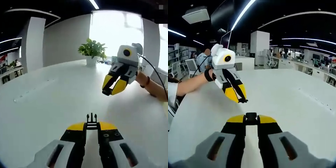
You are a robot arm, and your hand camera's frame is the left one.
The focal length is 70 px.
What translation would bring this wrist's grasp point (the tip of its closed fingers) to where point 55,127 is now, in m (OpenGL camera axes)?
(-0.073, -0.040, -0.015)

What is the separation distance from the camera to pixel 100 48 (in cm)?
77.7

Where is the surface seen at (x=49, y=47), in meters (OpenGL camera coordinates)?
(-1.510, 1.568, -2.674)

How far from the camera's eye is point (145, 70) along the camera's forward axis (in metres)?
1.136

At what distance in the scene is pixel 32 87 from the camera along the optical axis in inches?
12.38

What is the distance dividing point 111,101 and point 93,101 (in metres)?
0.060

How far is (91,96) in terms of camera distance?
26.1 centimetres

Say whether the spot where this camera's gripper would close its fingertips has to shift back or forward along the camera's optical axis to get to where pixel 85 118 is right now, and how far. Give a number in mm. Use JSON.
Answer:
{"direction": "forward", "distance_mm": 48}

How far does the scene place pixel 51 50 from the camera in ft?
8.759

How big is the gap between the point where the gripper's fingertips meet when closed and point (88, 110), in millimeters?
77

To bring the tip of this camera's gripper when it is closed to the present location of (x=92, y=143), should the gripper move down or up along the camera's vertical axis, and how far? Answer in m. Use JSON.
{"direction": "down", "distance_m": 0.055}

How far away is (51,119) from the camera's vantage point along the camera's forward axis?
157 mm

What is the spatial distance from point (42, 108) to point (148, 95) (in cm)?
44.5

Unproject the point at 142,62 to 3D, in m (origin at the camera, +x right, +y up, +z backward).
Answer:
(1.544, 0.600, -1.471)

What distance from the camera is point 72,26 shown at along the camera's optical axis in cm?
202.3

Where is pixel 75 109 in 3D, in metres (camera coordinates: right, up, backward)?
(-0.026, -0.071, -0.198)

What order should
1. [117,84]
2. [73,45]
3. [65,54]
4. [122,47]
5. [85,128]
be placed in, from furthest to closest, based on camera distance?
[65,54] → [73,45] → [122,47] → [117,84] → [85,128]

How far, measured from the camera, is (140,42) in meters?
1.389

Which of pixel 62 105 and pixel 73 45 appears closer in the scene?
pixel 62 105

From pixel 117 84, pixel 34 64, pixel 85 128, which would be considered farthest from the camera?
pixel 34 64

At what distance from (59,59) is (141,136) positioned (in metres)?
2.985

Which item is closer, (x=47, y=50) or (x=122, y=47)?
(x=122, y=47)

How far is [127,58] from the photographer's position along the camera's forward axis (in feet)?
0.614

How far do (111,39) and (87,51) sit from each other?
1595mm

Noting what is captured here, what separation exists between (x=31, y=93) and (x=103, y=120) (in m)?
0.299

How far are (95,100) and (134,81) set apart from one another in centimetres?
37.1
